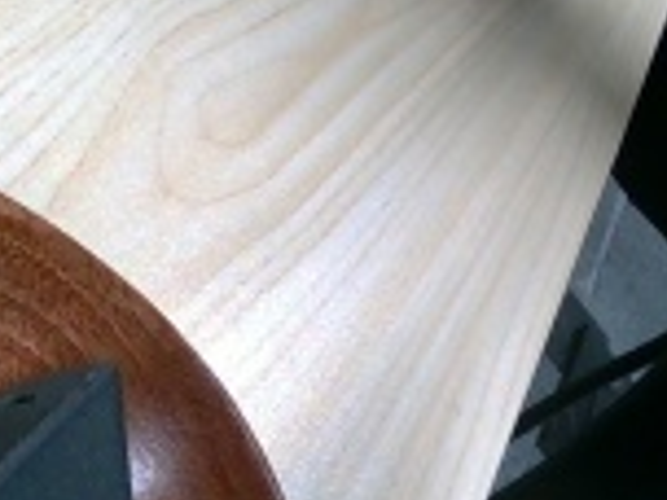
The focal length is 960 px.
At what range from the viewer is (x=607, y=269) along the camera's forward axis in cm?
164.7

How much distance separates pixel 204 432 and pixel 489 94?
0.433ft

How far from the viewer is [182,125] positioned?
14.1cm

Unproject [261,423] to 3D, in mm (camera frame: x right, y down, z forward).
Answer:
(-9, 23, 127)

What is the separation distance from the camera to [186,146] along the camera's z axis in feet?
0.46

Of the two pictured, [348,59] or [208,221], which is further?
[348,59]

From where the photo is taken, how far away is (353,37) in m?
0.18

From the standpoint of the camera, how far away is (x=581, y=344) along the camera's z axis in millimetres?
1464

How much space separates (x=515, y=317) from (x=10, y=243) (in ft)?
0.37

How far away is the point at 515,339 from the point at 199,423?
94 millimetres

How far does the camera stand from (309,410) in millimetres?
134

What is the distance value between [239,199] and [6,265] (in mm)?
57

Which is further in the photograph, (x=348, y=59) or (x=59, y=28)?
(x=348, y=59)

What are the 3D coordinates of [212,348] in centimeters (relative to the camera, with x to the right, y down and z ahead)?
(-1.5, 1.3, 12.7)

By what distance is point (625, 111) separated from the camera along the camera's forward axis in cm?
25.8

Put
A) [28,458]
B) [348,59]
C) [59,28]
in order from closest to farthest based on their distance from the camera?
[28,458], [59,28], [348,59]

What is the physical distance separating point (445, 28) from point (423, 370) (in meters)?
0.09

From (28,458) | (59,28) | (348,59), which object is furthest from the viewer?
(348,59)

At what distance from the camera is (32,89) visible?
0.13 meters

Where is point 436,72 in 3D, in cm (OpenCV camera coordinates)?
(2.1, -3.5, 19.6)

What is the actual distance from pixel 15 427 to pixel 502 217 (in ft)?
0.43

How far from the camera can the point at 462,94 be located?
199 mm
